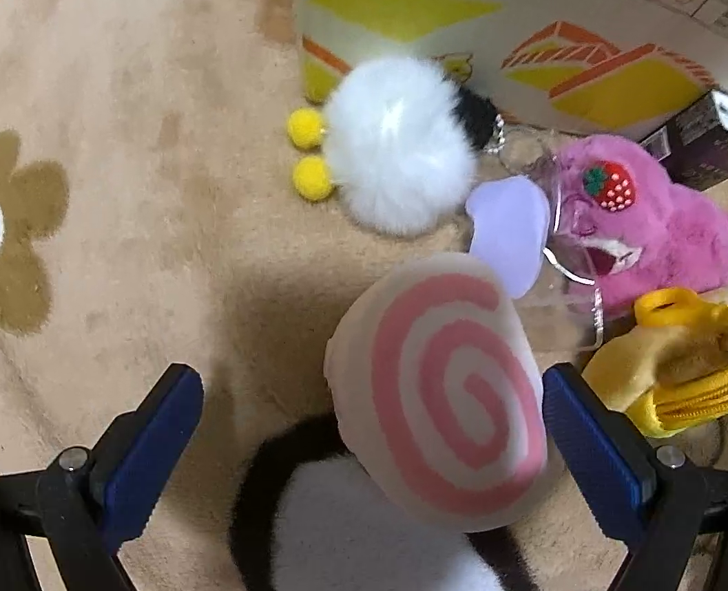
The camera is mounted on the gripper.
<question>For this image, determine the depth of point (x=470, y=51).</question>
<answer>Around 12.3 cm.</answer>
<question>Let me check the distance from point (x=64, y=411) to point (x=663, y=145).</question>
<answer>approx 27.6 cm</answer>
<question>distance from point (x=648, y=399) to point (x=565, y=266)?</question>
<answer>Somewhere around 6.1 cm.</answer>
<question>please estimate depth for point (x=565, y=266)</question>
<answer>It's roughly 15.0 cm from the lens.</answer>
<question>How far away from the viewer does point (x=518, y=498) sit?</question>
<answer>Estimated at 10.0 cm.</answer>
